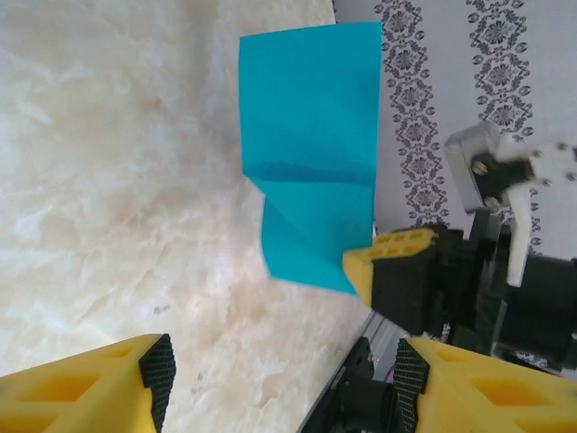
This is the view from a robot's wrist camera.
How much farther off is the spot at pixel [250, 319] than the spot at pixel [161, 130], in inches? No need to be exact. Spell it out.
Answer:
Three inches
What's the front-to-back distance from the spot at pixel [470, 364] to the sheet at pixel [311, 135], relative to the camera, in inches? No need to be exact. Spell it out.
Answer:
Six inches
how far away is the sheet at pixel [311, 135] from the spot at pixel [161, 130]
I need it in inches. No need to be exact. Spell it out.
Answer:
Five inches
